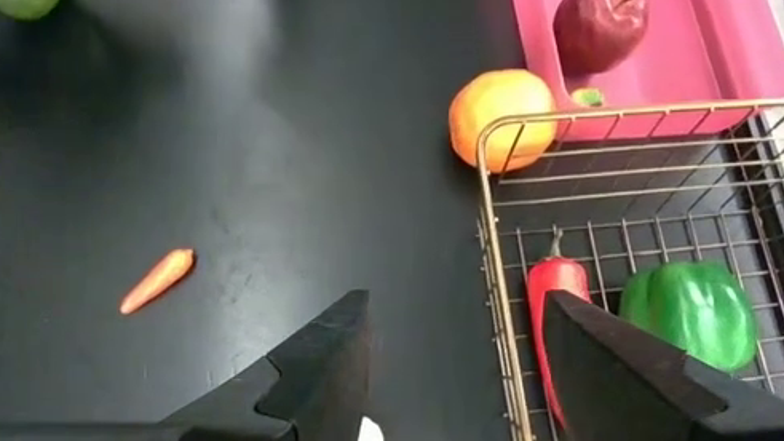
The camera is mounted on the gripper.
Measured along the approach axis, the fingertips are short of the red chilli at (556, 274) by 0.22 m.
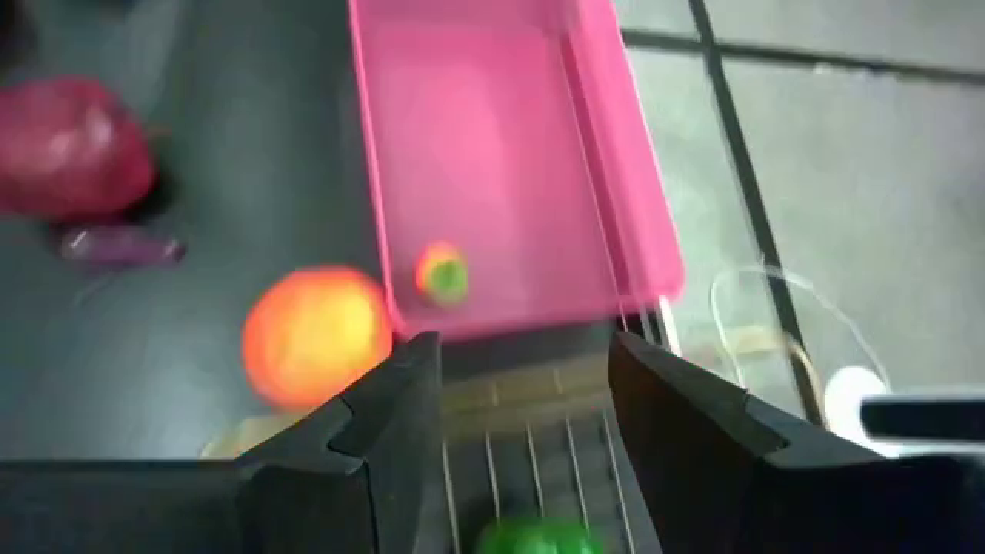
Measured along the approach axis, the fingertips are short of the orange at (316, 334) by 0.12 m.
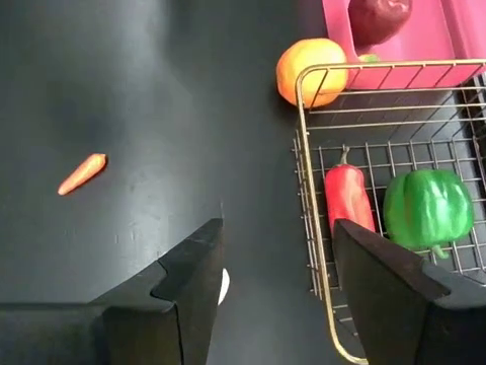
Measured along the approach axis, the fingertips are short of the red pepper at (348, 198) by 0.21 m.
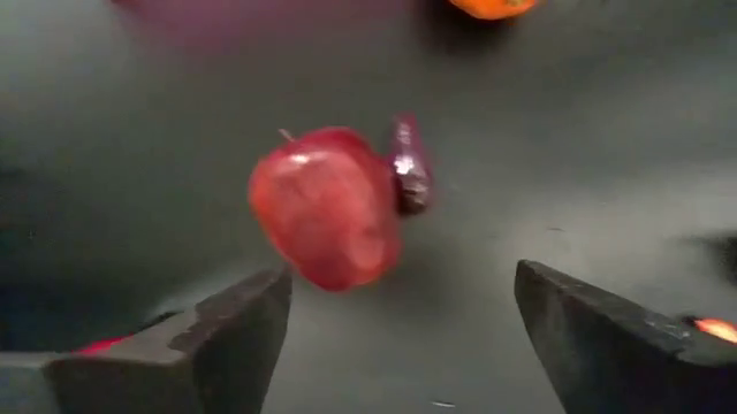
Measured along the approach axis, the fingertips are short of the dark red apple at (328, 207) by 0.05 m.
